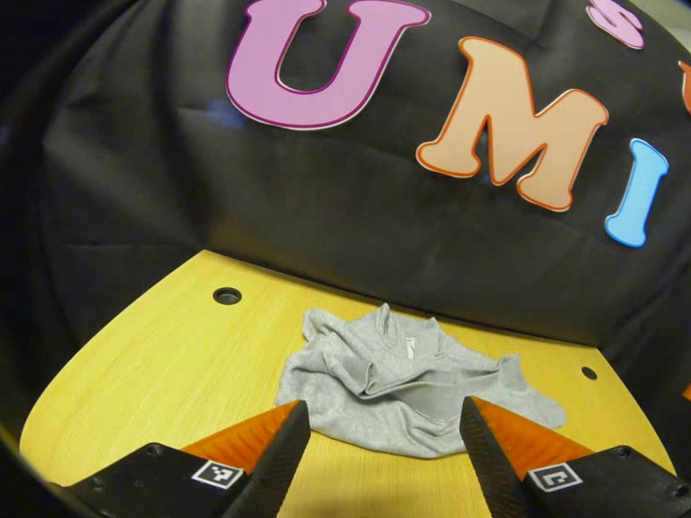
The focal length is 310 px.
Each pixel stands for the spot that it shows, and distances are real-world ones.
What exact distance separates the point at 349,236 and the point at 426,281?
0.17 metres

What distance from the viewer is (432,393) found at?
368 mm

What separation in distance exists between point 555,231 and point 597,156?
194mm

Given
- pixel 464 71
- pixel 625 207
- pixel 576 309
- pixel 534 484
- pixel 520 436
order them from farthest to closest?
pixel 576 309 → pixel 625 207 → pixel 464 71 → pixel 520 436 → pixel 534 484

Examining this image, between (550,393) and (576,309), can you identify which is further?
(576,309)

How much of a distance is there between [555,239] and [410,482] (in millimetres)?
526

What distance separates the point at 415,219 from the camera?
49.7 centimetres

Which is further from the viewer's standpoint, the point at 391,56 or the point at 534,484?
the point at 391,56

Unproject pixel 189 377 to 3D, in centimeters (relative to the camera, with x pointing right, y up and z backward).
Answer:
(-21.2, -16.9, -32.8)

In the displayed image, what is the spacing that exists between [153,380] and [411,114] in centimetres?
56.2

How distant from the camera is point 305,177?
493mm

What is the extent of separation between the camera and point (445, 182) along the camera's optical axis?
0.46 meters

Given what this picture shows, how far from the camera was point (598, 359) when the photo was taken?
0.54 metres

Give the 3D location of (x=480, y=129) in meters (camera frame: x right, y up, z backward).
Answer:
(0.202, 0.238, -0.399)

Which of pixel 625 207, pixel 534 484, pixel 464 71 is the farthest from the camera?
pixel 625 207

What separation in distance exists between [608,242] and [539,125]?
0.32 meters

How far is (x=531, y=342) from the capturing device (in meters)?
0.57

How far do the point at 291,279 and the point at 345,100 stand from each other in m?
0.40

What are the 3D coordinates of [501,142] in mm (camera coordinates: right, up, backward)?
(242, 220, -402)

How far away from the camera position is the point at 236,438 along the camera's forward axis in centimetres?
9.8

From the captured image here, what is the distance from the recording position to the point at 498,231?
48.2cm

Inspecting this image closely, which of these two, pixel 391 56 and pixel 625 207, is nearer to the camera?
pixel 391 56

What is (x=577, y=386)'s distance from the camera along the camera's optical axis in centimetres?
43.7
